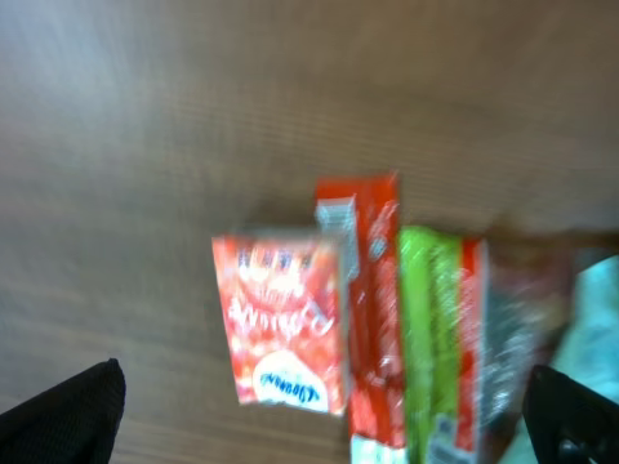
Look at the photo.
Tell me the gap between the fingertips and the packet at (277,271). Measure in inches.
2.7 in
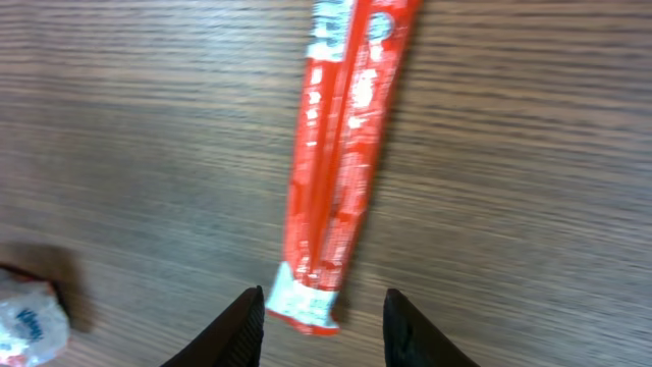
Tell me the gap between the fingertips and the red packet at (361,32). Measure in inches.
3.2 in
